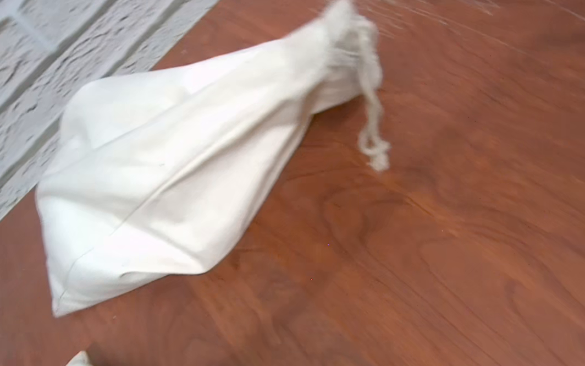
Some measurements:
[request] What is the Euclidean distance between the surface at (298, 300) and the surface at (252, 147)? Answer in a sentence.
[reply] It comes to 0.092 metres.
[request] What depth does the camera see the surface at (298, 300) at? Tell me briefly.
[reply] Depth: 0.226 metres.
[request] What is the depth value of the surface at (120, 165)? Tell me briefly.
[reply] Maybe 0.225 metres.
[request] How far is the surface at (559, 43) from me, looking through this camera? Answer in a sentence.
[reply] That's 0.241 metres.
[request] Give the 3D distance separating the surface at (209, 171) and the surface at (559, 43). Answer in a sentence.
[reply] I get 0.230 metres.
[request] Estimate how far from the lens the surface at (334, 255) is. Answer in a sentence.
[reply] I'd say 0.231 metres.
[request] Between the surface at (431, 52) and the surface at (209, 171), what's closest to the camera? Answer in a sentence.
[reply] The surface at (209, 171) is in front.
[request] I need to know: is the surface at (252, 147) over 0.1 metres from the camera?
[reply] yep
